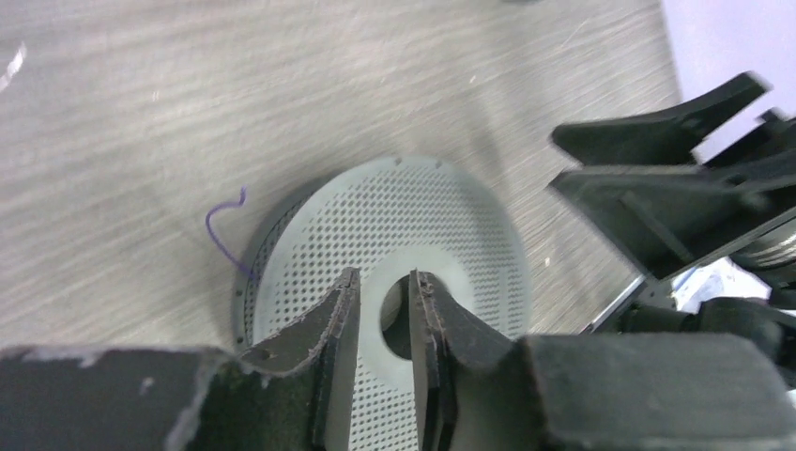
Determine if the end effector, advanced 3 cm along its pointing direction, would still be short of the grey spool @ (405, 215). Return a boolean.
True
How far apart sideways are the gripper tips and the grey spool @ (405, 215), and in what direction? Reply in plain English.
About 0.8 cm to the right.
